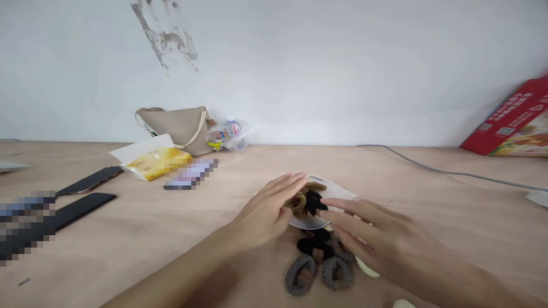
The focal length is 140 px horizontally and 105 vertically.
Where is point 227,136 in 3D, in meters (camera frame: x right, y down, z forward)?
(-0.185, -0.092, 0.553)

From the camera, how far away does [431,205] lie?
261 millimetres

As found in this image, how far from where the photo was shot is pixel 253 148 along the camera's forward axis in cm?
59.9

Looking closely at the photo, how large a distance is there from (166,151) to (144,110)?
8.72 inches

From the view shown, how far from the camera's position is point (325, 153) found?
48.5 centimetres

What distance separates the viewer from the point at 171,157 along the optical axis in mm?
449

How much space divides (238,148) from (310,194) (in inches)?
16.95

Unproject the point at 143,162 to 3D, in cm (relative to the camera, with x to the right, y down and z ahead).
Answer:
(-38.1, 3.3, 41.5)

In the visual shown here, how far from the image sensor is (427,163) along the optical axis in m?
0.435

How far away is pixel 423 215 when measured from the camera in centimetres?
23.8

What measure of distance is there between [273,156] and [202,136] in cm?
28.3

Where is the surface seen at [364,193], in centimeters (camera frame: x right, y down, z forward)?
(21.4, 12.4, 30.7)

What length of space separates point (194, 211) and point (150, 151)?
0.314 metres

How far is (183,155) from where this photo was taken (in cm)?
48.8

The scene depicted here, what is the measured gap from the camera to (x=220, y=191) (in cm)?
34.5

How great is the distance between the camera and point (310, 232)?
221mm
